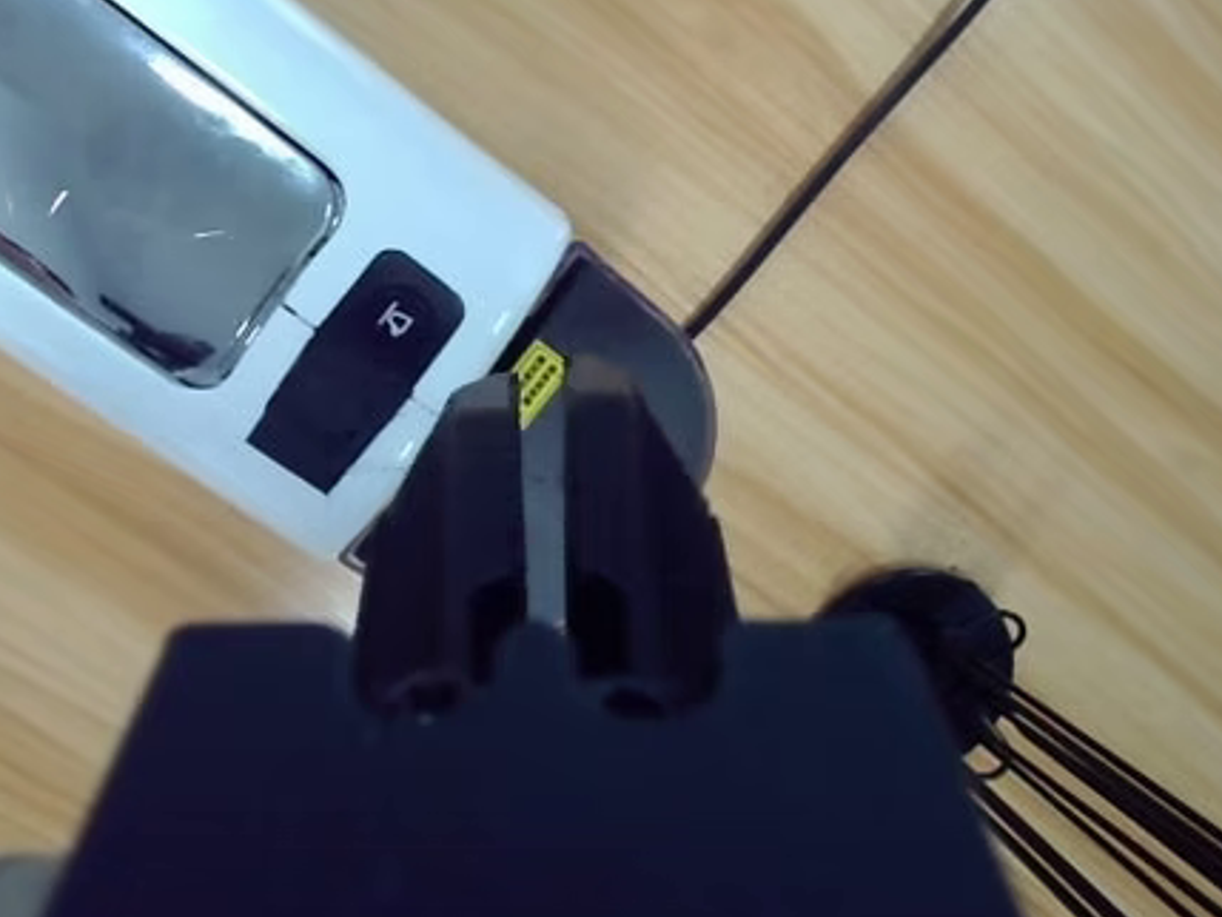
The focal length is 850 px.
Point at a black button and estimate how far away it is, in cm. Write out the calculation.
Pixel: (377, 343)
Edge pixels: (292, 468), (427, 271)
Apparent span = √((427 - 292)² + (468 - 271)²) = 239 px
Real span ≈ 4.7 cm
Distance from the camera = focal length × real span / apparent span = 850 × 4.7 / 239 = 16.7 cm
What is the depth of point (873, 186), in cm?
39.2
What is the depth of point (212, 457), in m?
0.171
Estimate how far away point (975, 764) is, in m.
0.447
